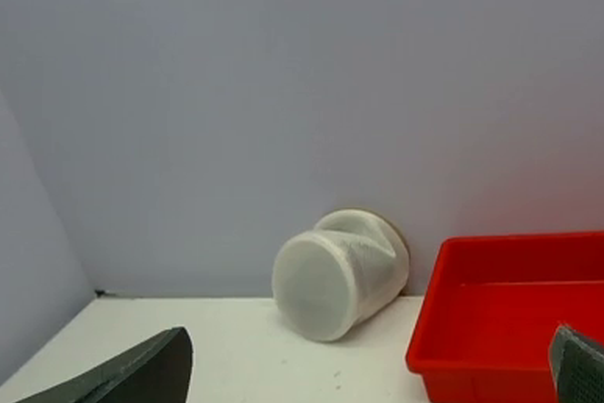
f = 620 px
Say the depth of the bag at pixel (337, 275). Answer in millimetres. It's roughly 849 mm from the lens.
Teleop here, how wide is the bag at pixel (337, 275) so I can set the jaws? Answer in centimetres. About 14.9 cm, judging by the image.
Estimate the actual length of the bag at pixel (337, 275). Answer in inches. It comes to about 8.4 in.
